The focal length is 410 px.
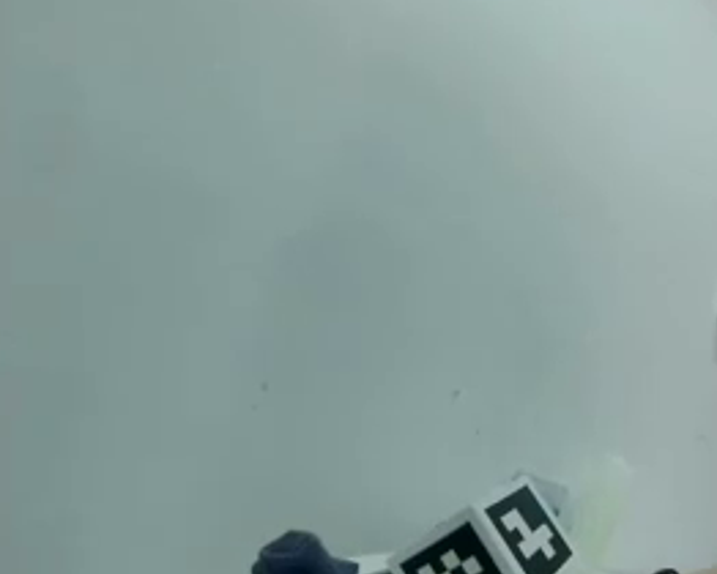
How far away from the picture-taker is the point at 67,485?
1.356 ft

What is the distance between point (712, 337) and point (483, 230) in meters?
0.519

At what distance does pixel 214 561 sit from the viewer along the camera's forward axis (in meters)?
0.439

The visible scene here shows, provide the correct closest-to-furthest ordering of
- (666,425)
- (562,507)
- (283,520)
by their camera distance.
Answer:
(283,520), (562,507), (666,425)

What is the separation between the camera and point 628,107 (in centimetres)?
62.1

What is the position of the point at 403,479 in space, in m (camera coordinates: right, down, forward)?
(0.061, 0.253, 0.503)

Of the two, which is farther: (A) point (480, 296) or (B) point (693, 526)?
(B) point (693, 526)

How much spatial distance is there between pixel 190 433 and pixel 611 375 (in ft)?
2.034

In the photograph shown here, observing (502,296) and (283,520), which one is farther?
(502,296)

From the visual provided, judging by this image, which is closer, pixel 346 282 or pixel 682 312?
pixel 346 282

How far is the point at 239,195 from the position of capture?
0.492m

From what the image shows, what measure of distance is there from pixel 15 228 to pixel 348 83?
436 mm

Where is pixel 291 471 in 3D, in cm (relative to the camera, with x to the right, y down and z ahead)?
(-8.6, 22.7, 47.5)

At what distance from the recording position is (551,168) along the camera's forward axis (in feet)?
1.908

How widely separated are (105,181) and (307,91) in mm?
260

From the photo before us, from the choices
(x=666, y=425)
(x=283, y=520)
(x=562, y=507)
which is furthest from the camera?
(x=666, y=425)

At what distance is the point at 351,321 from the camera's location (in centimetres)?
51.0

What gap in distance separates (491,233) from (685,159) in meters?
0.438

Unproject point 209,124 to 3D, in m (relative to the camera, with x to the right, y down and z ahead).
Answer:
(-0.172, -0.198, 0.489)

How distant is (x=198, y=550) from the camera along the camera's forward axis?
0.437m

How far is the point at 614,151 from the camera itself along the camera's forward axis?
0.608 meters

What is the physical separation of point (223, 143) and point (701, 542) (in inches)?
45.28

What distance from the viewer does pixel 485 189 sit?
0.558 m
